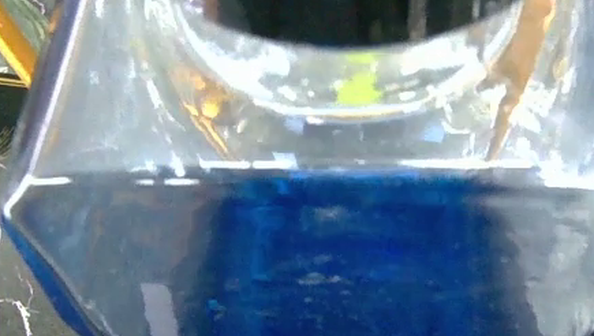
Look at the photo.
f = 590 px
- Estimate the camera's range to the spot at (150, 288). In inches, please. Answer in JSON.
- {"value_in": 2.6}
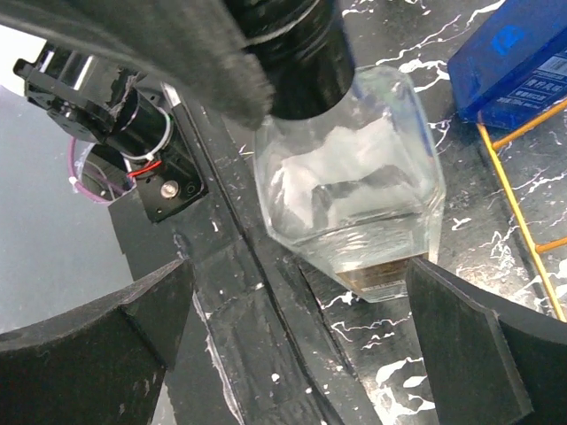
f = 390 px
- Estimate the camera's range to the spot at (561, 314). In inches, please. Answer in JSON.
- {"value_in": 9.5}
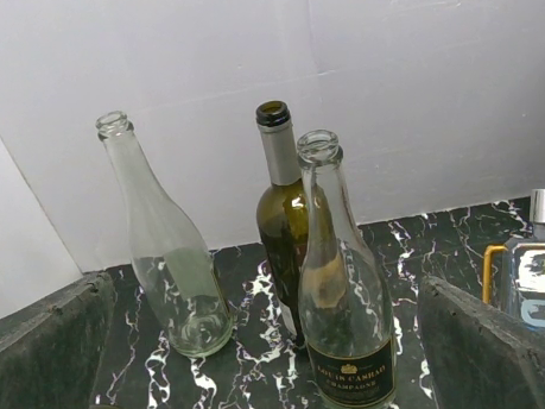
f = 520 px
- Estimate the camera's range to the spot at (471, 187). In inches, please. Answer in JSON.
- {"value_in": 28.1}
